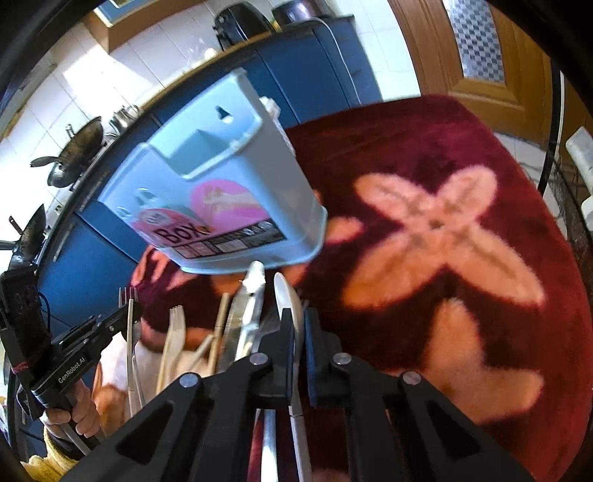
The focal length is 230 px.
(1) How far is the metal knife @ (251, 296) from where the picture was taken?
Solution: 6.5 inches, roughly.
(2) Looking at this photo, what's the depth of the surface at (240, 80)?
Solution: That's 4.0 inches.
(3) In this picture, how far from the camera is the white spoon @ (287, 299)?
Solution: The camera is 5.0 inches from the white spoon @ (287, 299).
